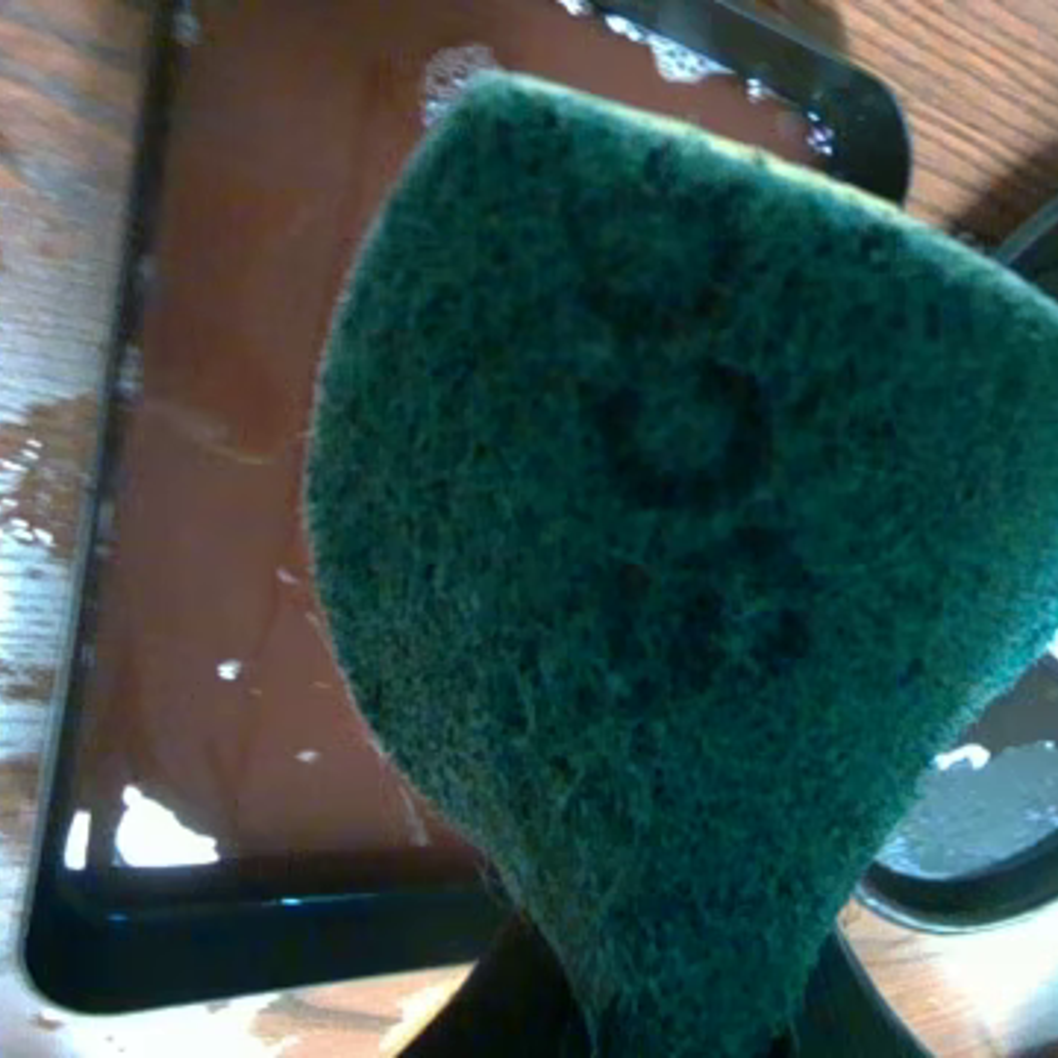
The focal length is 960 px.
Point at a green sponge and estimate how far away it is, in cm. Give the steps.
Pixel: (742, 468)
Edge pixels: (415, 782), (934, 233)
Span in the image = √((934 − 415)² + (782 − 233)²) = 755 px
Actual span ≈ 5.5 cm
Depth = focal length × actual span / span in the image = 960 × 5.5 / 755 = 7.0 cm
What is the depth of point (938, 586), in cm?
6.5
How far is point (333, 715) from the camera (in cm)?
27.5
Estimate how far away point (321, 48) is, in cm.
22.0
